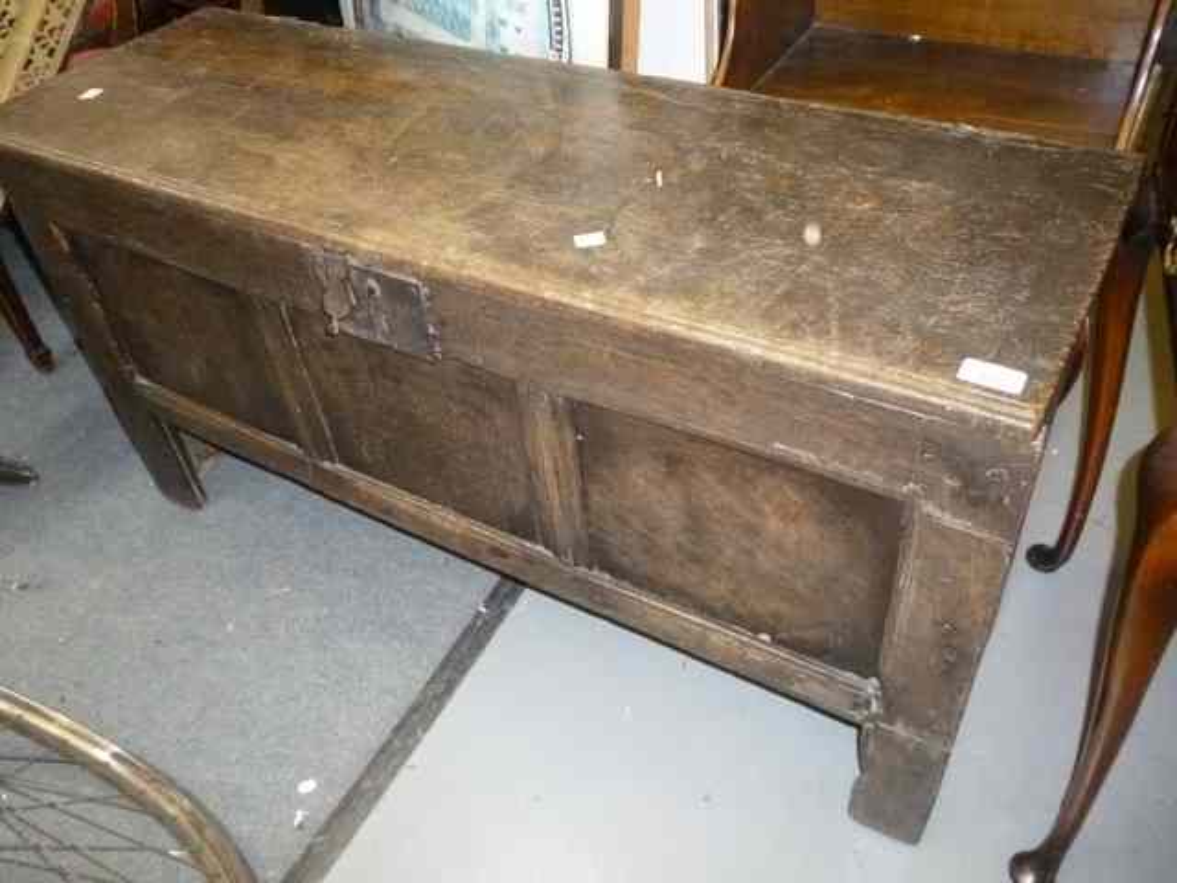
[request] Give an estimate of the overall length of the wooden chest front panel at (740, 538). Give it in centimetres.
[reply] In real life, the wooden chest front panel at (740, 538) is about 31 cm long.
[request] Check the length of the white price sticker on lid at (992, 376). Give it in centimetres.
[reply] Taking its longest dimension, the white price sticker on lid at (992, 376) measures about 5 cm.
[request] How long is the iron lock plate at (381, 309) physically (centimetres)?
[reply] At its longest, the iron lock plate at (381, 309) measures roughly 12 cm.
